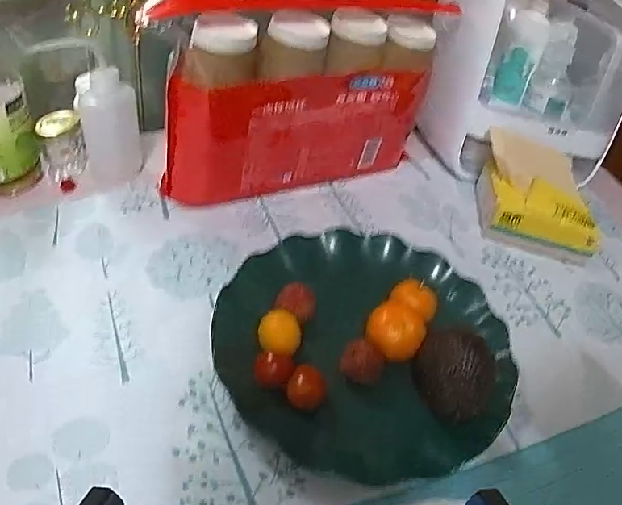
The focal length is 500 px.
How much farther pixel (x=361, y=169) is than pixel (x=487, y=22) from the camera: 9.6 cm.
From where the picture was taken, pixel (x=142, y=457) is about 30.1 cm away.
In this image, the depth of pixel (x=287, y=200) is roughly 53.0 cm.
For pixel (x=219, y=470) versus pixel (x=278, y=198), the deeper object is pixel (x=278, y=198).
